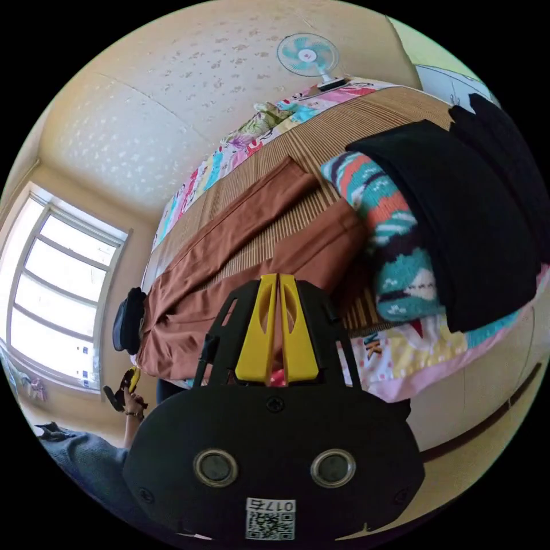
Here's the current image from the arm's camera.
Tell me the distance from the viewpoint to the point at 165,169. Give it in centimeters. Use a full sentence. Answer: In this image, the depth of the point at 165,169 is roughly 131.7 cm.
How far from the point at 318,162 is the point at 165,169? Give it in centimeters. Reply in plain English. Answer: Straight-line distance, the point at 165,169 to the point at 318,162: 188.2 cm.
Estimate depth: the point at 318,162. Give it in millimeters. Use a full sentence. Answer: Looking through the camera, the point at 318,162 is about 424 mm away.
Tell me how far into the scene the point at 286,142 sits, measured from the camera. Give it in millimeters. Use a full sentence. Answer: The distance between the lens and the point at 286,142 is 587 mm.
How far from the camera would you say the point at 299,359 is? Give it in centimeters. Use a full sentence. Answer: Relative to the camera, the point at 299,359 sits at a depth of 6.5 cm.
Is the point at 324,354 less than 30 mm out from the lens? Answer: No.
